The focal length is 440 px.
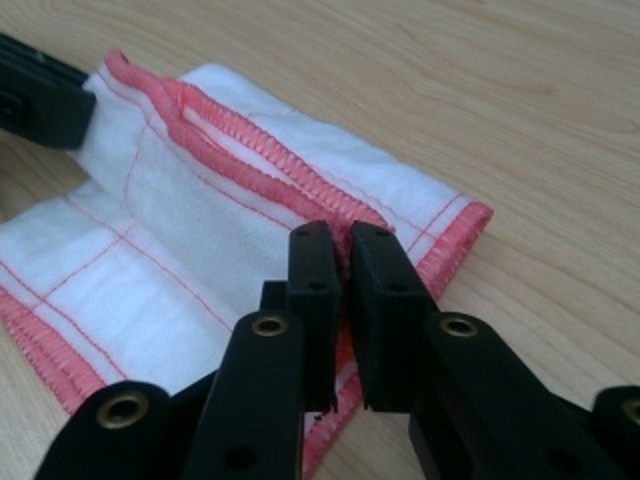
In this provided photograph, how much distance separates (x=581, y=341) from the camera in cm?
14.7

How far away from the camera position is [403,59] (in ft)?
0.80

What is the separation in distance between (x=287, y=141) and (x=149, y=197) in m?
0.06

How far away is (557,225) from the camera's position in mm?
175

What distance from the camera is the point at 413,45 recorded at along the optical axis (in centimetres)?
25.3

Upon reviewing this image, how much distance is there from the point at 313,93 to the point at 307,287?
174 mm

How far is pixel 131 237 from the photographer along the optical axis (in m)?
0.17

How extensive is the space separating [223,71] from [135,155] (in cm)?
7.7

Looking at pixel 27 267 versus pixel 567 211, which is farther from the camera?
pixel 567 211

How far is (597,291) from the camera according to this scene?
6.21 inches

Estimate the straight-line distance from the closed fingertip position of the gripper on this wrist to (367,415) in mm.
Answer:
49

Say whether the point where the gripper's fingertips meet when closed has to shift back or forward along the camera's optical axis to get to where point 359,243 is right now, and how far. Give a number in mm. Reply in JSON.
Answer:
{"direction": "back", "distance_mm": 21}

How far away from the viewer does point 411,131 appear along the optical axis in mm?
208

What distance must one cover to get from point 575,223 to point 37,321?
205 millimetres

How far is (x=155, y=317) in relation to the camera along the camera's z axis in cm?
15.1

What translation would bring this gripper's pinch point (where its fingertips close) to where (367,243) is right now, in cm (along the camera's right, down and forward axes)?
(0.7, -0.6, -2.2)

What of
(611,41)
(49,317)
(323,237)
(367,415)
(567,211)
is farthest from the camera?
(611,41)

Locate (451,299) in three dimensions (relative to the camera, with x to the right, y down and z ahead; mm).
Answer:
(46, 21, 155)

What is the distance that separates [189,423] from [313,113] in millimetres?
180

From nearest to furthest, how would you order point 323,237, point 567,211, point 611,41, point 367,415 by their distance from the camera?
1. point 323,237
2. point 367,415
3. point 567,211
4. point 611,41

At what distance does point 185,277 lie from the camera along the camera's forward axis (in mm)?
158

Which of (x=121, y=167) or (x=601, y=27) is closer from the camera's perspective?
(x=121, y=167)

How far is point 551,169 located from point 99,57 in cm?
25.1

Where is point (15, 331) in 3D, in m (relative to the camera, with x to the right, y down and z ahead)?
(-0.107, 0.032, 0.145)

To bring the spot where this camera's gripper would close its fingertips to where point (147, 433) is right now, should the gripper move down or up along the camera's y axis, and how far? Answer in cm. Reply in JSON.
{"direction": "down", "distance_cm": 1.8}

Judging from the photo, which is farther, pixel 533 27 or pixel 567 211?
pixel 533 27

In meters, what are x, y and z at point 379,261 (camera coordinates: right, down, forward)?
(0.011, 0.004, 0.084)
